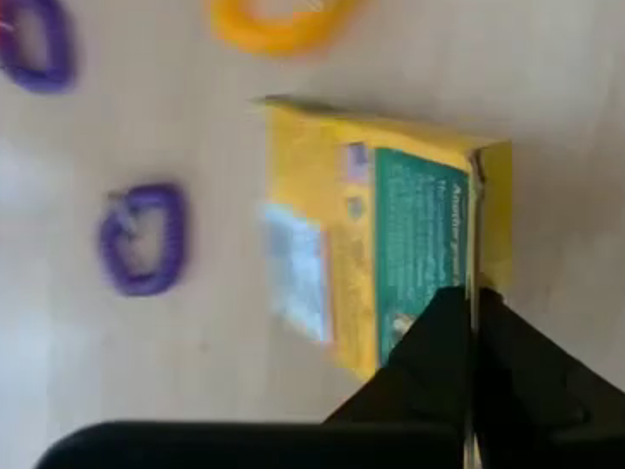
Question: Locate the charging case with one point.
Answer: no charging case in this image

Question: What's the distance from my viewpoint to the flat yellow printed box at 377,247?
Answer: 0.119 m

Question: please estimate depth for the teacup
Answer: no teacup visible

